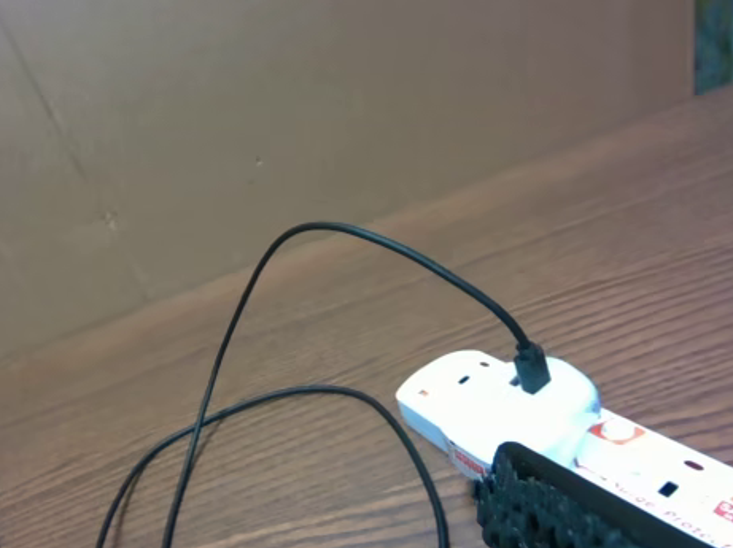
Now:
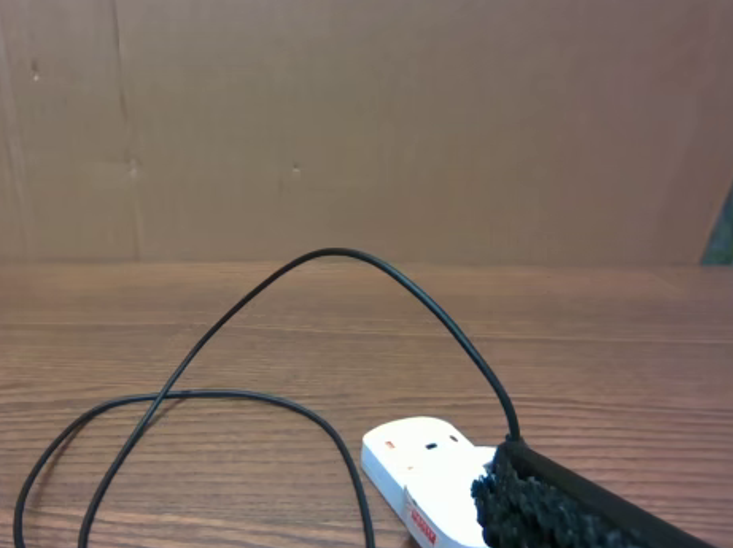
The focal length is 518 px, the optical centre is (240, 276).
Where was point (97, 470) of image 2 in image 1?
[161, 516]
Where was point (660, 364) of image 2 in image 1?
[680, 212]
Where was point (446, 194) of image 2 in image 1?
[410, 129]
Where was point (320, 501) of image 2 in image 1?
[375, 471]
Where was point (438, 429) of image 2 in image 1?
[467, 360]
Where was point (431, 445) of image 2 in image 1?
[463, 379]
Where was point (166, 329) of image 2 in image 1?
[190, 359]
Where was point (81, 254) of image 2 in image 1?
[96, 318]
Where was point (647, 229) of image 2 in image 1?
[625, 83]
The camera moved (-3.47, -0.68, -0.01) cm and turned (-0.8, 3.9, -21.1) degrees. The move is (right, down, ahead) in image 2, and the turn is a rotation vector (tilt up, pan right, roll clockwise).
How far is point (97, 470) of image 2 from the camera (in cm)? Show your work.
Match in image 1: (161, 516)
Lens distortion: small
Corrected for the turn = (161, 516) rotated by (0.8, -3.9, 21.1) degrees = (44, 460)
Disparity in x = 44 − 97 = -53 px
Pixels from centre = 44 − 240 = -196 px
Depth = (focal length × move right − pixels from centre × move ahead) ÷ disparity = (518 × (-3.47) − (-196) × (-0.01)) ÷ (-53) = (-1797.46 − 1.96) ÷ (-53) = -1799.42 ÷ (-53) = 34.0 cm
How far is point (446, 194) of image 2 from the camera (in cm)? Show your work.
Match in image 1: (410, 129)
Lens distortion: small
Corrected for the turn = (410, 129) rotated by (0.8, -3.9, 21.1) degrees = (415, 188)
Disparity in x = 415 − 446 = -31 px
Pixels from centre = 415 − 240 = 175 px
Depth = (focal length × move right − pixels from centre × move ahead) ÷ disparity = (518 × (-3.47) − 175 × (-0.01)) ÷ (-31) = (-1797.46 − (-1.75)) ÷ (-31) = -1795.71 ÷ (-31) = 57.9 cm
